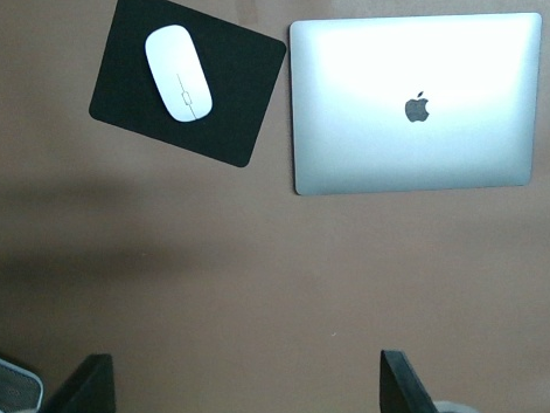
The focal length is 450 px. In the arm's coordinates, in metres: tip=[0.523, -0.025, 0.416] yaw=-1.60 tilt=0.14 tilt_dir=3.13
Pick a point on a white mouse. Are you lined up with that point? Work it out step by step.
White mouse: at (180, 91)
Where the gripper would land: (268, 166)
Error right in the image ≈ -0.102 m
Error up in the image ≈ 0.095 m
Image right, in the arm's axes = (cos(yaw), sin(yaw)) = (cos(-1.60), sin(-1.60)) = (-0.029, -1.000)
Image up, in the arm's axes = (-sin(yaw), cos(yaw)) = (1.000, -0.029)
Move = error right × image right + error up × image up = -0.102 × (-0.029, -1.000) + 0.095 × (1.000, -0.029) = (0.098, 0.099) m
Goal = tip + move = (0.523, -0.025) + (0.098, 0.099) = (0.621, 0.074) m
Distance to move = √(0.098² + 0.099²) = 0.139 m
Lined up (within 0.02 m)? 0.139 ≥ 0.02, so no
